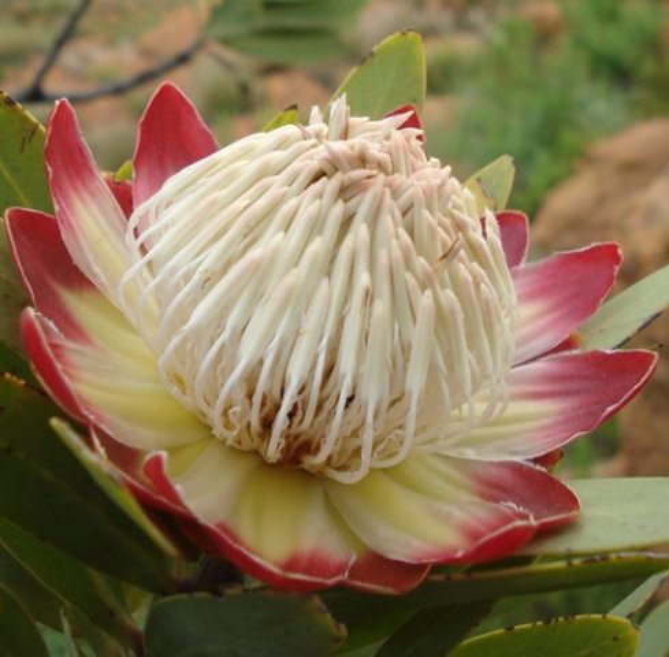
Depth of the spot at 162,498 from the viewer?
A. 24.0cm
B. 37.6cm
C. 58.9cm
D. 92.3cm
A. 24.0cm
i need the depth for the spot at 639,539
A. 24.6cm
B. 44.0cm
A. 24.6cm
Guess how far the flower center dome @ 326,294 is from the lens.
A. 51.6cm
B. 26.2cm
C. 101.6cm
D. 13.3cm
B. 26.2cm
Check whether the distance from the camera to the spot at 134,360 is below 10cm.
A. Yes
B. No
B. No
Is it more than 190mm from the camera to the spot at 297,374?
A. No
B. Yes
B. Yes
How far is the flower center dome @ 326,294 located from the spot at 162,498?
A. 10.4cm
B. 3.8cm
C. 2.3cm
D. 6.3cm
B. 3.8cm
